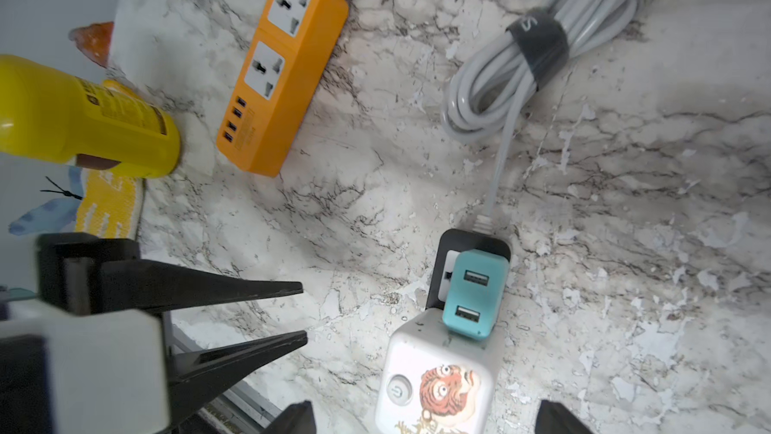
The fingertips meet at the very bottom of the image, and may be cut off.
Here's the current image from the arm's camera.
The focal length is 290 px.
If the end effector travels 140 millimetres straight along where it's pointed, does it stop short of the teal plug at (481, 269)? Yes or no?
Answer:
no
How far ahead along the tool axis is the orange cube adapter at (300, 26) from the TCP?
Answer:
About 215 millimetres along the axis.
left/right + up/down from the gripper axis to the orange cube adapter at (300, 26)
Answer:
You'd move 94 millimetres left and 138 millimetres up.
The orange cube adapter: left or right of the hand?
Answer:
Should be left.
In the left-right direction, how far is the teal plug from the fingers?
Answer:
Roughly 32 millimetres right.
